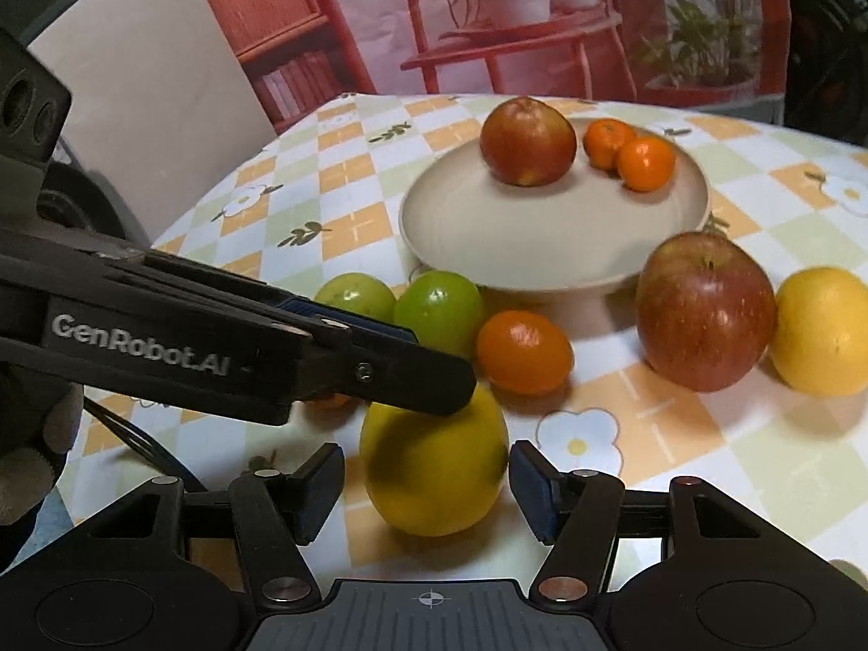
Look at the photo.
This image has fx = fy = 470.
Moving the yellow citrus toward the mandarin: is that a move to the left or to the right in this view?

left

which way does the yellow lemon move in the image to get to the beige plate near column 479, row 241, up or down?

up

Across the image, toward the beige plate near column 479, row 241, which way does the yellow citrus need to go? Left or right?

left

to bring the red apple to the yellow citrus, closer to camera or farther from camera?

closer

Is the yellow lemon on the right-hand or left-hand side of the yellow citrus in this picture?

left

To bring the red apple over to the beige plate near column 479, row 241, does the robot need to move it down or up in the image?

down

